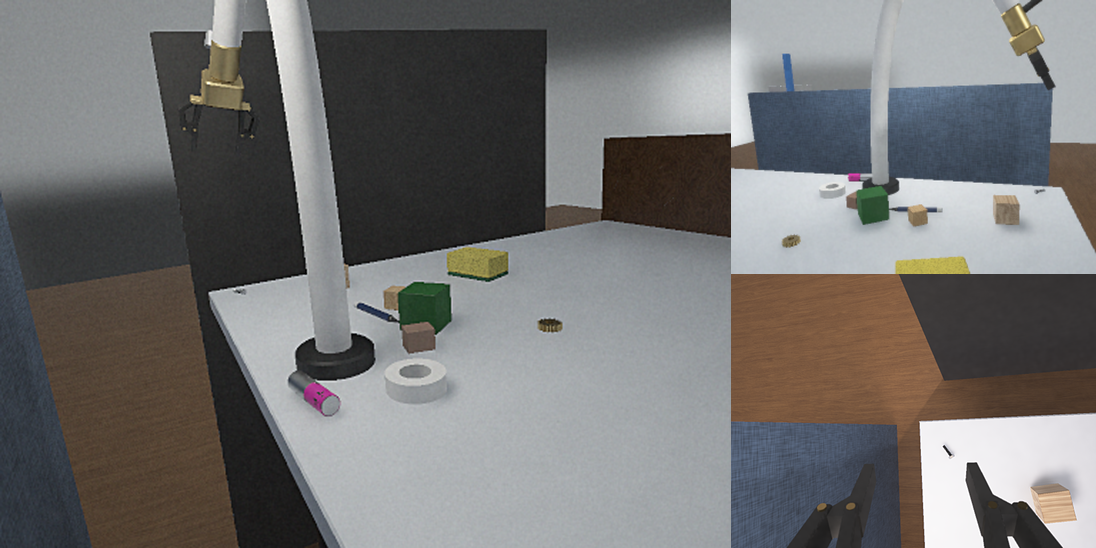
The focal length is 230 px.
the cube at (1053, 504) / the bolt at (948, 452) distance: 16.0 centimetres
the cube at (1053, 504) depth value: 31.6 centimetres
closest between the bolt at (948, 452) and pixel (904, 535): The bolt at (948, 452)
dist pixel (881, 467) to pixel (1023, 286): 80.3 centimetres
